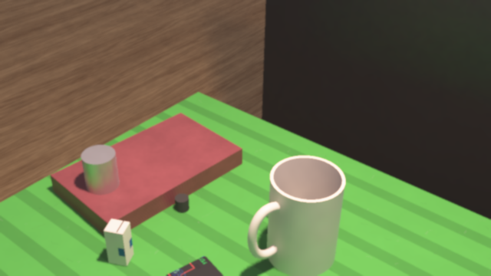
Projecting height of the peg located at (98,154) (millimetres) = 47
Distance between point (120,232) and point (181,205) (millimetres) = 113
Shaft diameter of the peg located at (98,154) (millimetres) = 41
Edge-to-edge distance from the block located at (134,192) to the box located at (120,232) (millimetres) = 18
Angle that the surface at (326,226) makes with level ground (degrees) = 90
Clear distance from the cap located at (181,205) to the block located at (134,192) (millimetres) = 5
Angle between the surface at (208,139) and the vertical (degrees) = 90
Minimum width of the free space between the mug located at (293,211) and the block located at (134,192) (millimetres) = 130
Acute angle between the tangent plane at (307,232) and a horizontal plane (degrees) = 90
